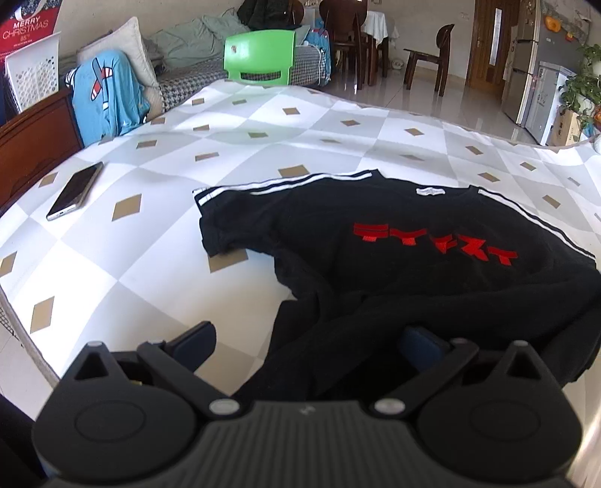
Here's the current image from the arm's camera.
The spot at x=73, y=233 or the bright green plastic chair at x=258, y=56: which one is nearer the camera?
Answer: It looks like the spot at x=73, y=233 is nearer.
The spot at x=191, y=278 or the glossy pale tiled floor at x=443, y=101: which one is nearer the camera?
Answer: It looks like the spot at x=191, y=278 is nearer.
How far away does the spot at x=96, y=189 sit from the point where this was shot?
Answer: The camera is 35.1 centimeters from the spot at x=96, y=189.
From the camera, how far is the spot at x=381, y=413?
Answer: 5.7 centimeters, roughly.
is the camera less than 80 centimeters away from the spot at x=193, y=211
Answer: yes
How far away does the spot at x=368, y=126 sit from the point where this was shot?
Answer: The camera is 65.1 centimeters from the spot at x=368, y=126.
